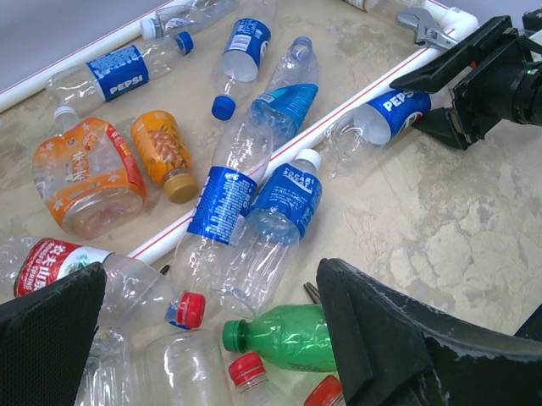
Of the blue cap @ (224, 105) and the green cap @ (232, 336), which one is farther from the gripper's fingertips?
the blue cap

Toward which side of the picture must the green bottle @ (287, 334) be pushed to come into line with the gripper?
left

With a forward move of 0.11 m, do the fingertips end up beyond where they'd be level with the green bottle @ (287, 334)? Write 1 for yes and 0 for no.
1

Should the blue cap @ (224, 105) go down or up in the frame in order to reach the green bottle @ (287, 334)?
down

